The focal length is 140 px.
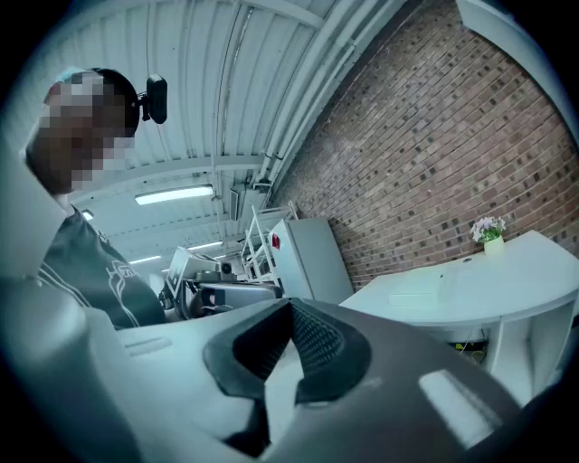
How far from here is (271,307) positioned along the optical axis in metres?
0.094

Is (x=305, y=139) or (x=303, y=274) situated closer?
(x=303, y=274)

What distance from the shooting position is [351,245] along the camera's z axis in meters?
1.348

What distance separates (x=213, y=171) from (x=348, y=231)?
80.50 inches

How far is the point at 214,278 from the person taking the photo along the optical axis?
18.9cm

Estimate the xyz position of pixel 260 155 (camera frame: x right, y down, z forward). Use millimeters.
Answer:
(-473, -1286, 2137)

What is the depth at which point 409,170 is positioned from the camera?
73.1 centimetres

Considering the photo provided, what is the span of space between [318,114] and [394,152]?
3.455 ft

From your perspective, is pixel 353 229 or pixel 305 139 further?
pixel 305 139

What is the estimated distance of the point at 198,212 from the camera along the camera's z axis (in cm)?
304.0

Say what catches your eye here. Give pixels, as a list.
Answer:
- folder (422, 290)

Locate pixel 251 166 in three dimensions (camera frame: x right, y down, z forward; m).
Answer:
(-0.581, -1.045, 2.058)

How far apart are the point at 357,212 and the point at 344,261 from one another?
58.3cm

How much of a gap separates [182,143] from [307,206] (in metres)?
1.958

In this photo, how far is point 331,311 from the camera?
8.1cm

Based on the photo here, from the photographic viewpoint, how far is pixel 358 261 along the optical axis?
1.293m

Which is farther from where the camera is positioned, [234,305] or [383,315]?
[383,315]

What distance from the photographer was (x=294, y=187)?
211.1 cm
